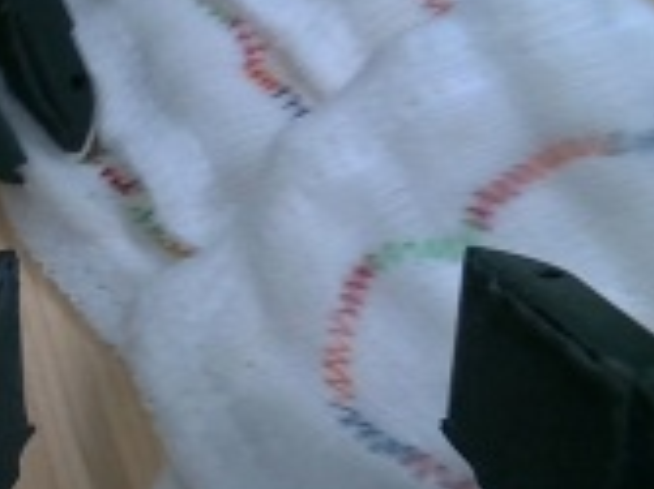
Input: How far is the point at (1, 142) from me, looking through this camera, in centimeters? Number only.
Output: 14.2
Input: Relative to the camera, is the point at (569, 400) nearer than the point at (174, 209)? (yes/no)
Output: Yes
Input: What is the depth value of the point at (460, 25), in centimeters? Number only.
Output: 15.2
Input: How far does the camera sit from the point at (534, 299), in centimeters? Number only.
Output: 8.9
Input: How far off is the point at (1, 142) from the point at (569, 400), in centimeters? Number only.
Output: 10.4
